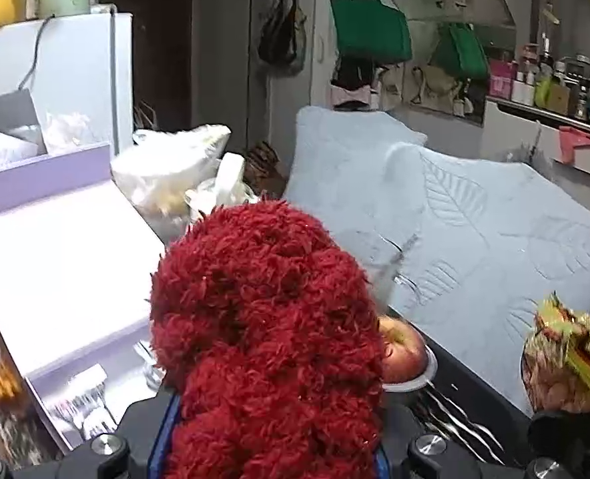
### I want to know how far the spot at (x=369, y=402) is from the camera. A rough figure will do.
About 0.08 metres from the camera.

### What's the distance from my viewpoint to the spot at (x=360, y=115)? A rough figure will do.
About 1.04 metres.

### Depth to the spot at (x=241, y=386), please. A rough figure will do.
Maybe 0.08 metres.

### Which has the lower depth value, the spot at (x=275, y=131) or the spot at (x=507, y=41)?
The spot at (x=507, y=41) sits closer.

